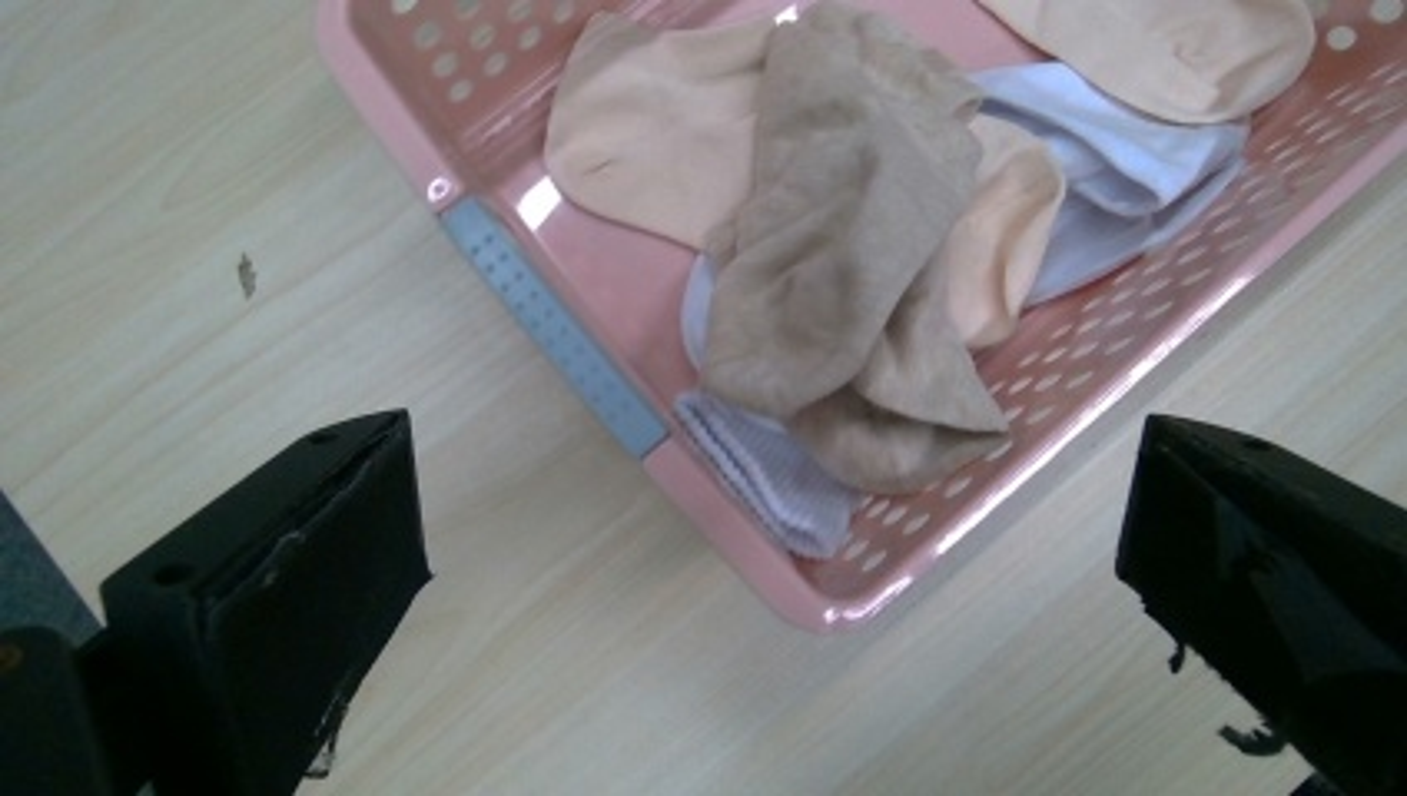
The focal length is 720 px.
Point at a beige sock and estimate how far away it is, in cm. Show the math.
Pixel: (648, 154)
Edges: (551, 108), (751, 137)
Size in the image = sqrt((751 - 551)**2 + (137 - 108)**2) = 202 px
Actual size ~ 7.2 cm
Distance = focal length * actual size / size in the image = 720 * 7.2 / 202 = 25.7 cm
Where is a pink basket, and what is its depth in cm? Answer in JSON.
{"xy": [446, 64], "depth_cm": 22.8}
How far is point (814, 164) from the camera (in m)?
0.23
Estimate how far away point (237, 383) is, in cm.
25.8
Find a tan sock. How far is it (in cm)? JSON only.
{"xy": [867, 144], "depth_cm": 22.3}
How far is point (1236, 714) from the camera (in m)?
0.26
